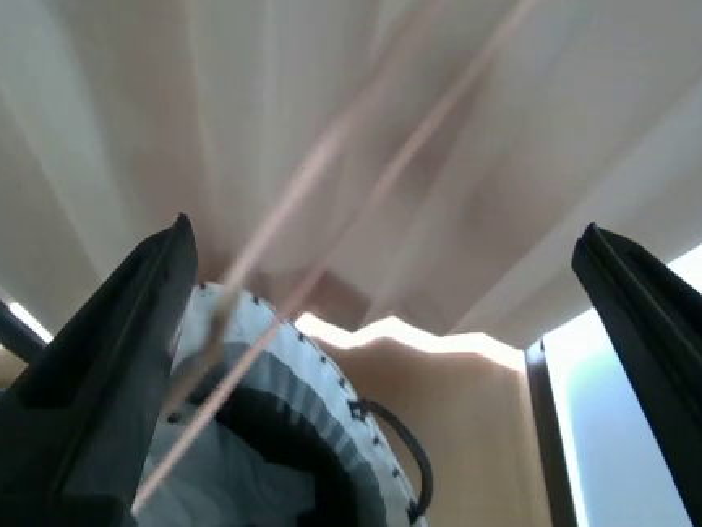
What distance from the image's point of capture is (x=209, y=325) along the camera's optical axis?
2.430 ft

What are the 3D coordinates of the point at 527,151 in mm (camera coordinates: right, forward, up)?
(187, 563, 118)

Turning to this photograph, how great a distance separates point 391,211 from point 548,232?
0.221 m

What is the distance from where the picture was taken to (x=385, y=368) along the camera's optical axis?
3.815 ft

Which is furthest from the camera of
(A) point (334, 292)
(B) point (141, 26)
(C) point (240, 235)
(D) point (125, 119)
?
(A) point (334, 292)

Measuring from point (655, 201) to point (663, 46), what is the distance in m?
0.260

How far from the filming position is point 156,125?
503 millimetres

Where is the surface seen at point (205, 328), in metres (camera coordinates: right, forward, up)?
(-0.202, 0.740, -0.090)

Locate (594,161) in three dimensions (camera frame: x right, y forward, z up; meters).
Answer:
(0.264, 0.577, 0.111)

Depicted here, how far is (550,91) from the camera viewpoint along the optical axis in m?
0.482

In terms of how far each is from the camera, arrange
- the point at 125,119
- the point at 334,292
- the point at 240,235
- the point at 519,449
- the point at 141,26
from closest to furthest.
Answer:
the point at 141,26 < the point at 125,119 < the point at 240,235 < the point at 334,292 < the point at 519,449

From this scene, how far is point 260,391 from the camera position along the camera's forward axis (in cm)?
94.0

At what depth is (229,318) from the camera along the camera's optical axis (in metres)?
0.747

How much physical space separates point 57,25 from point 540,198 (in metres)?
0.525

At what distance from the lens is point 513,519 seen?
1.081 metres

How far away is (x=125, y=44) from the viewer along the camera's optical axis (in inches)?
16.11

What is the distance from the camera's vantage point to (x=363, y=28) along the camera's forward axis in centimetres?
40.4

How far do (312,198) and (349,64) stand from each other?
21.5 centimetres

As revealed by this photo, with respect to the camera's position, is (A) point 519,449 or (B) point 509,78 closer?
(B) point 509,78

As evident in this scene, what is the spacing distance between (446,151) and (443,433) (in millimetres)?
752

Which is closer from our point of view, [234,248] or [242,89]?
[242,89]

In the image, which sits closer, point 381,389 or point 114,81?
point 114,81

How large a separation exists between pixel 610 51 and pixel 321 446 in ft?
2.484
